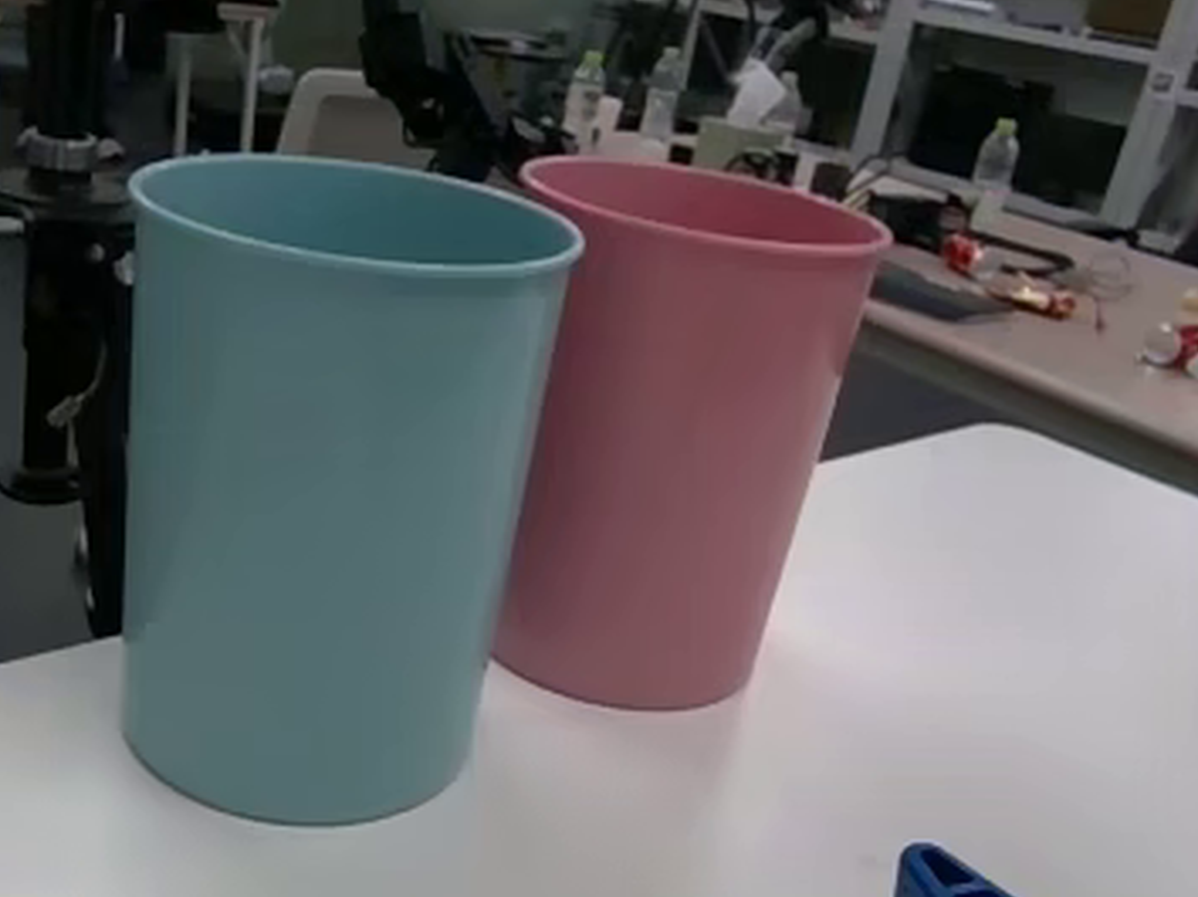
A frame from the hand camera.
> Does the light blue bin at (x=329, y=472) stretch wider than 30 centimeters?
Nope.
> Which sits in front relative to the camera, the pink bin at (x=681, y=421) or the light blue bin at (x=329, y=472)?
The closer one is the light blue bin.
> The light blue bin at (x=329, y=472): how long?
It comes to about 27 centimeters.
